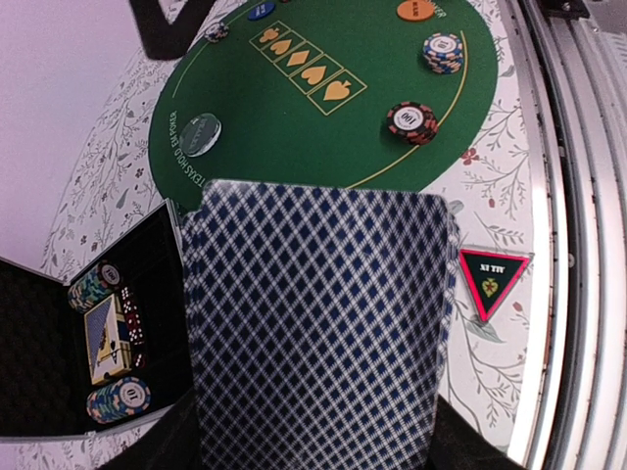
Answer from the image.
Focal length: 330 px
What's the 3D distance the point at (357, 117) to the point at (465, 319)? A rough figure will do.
22 cm
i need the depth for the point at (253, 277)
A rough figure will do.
7 cm
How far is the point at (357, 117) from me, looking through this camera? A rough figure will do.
32 cm
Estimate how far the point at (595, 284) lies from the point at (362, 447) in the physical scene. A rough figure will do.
25 cm
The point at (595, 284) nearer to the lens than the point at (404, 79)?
yes
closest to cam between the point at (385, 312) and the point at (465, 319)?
the point at (385, 312)
